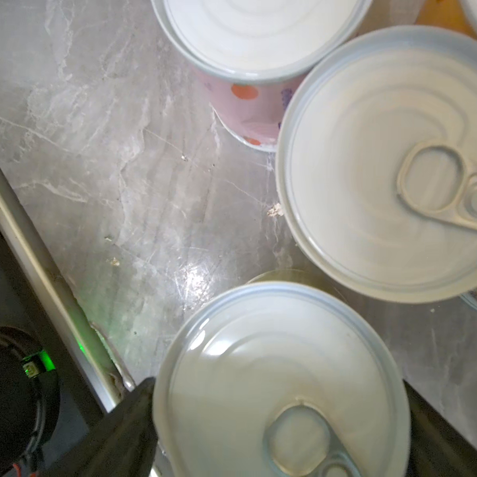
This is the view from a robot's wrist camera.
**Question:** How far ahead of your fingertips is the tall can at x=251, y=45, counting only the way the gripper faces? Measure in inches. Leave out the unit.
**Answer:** 1.5

